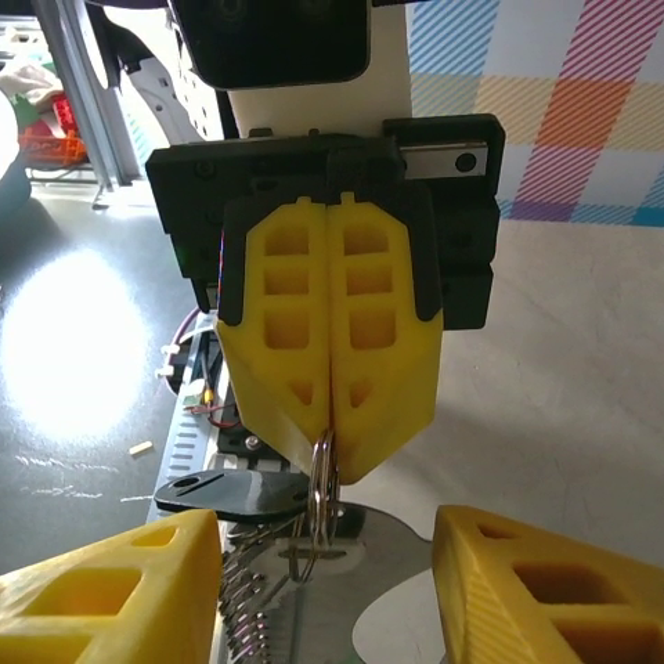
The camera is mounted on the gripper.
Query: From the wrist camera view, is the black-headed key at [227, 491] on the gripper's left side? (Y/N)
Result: Y
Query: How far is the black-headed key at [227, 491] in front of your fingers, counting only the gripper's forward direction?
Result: 2.5 centimetres or so.
